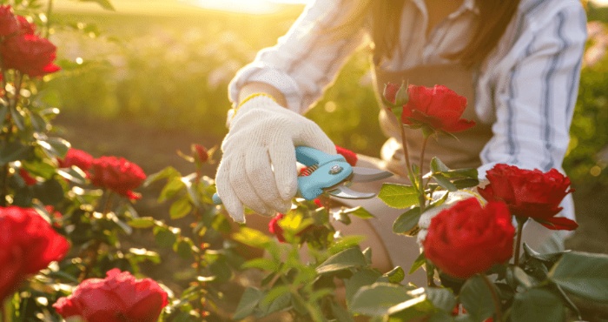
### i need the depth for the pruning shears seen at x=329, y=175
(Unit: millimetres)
The pruning shears seen at x=329, y=175 sits about 919 millimetres away.

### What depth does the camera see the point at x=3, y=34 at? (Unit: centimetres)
Somewhere near 116.3 centimetres.

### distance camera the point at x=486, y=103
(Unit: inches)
Estimated at 53.4 inches.

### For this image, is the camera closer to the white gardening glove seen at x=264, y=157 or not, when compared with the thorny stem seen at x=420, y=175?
No.

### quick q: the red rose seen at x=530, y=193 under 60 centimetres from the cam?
No.

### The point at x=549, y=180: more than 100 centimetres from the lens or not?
No.

